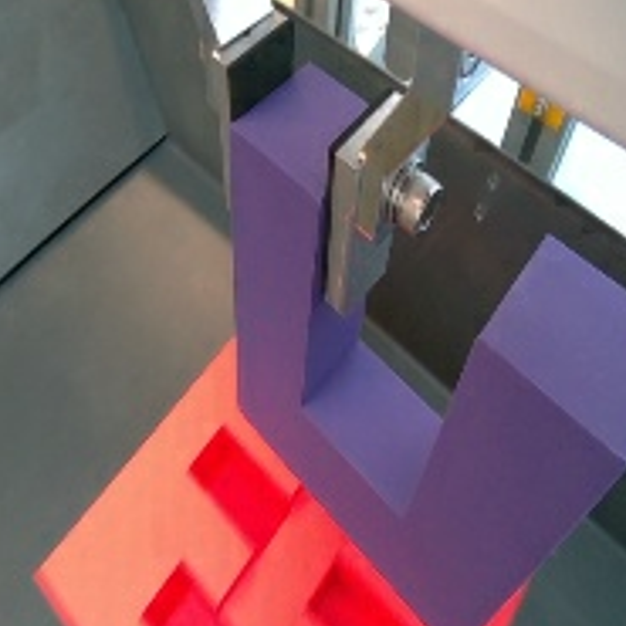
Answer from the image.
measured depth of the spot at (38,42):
48.7 cm
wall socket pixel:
not in view
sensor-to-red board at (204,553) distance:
32.0 cm
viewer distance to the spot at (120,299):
46.6 cm
